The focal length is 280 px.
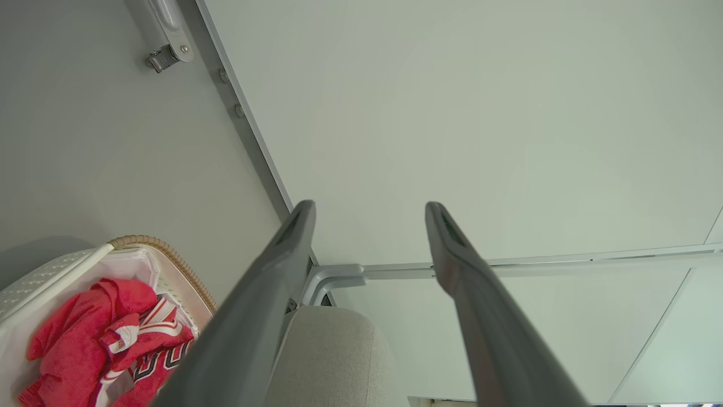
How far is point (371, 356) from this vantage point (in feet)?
2.043

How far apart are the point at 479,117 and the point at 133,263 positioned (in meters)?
0.661

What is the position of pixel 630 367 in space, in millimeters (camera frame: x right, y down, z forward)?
(1069, 690, 1029)

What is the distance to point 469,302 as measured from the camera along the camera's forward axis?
6.9 centimetres

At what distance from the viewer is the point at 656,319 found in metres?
0.857

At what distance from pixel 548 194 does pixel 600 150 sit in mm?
143

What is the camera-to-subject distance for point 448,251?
0.081 m

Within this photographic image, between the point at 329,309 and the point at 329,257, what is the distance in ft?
0.761

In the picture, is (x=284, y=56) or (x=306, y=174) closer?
(x=284, y=56)

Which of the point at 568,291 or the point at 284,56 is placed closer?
the point at 284,56

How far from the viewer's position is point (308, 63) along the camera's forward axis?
586mm

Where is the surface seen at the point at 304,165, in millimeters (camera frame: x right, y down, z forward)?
(-153, -78, 737)

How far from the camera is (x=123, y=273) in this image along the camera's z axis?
0.355 metres

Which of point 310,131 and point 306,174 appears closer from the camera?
point 310,131

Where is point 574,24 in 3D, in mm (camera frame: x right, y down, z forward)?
(376, -304, 471)

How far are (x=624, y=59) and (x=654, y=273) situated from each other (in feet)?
2.156

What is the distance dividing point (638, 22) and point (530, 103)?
0.209m

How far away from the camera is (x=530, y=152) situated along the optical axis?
623mm

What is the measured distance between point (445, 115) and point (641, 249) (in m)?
0.674

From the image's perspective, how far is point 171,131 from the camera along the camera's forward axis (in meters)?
0.543

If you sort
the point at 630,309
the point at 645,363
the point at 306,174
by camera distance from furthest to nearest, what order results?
1. the point at 645,363
2. the point at 630,309
3. the point at 306,174

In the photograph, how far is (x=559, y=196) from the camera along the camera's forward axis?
67.4 centimetres

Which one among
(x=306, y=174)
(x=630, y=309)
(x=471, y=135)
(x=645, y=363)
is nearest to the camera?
(x=471, y=135)
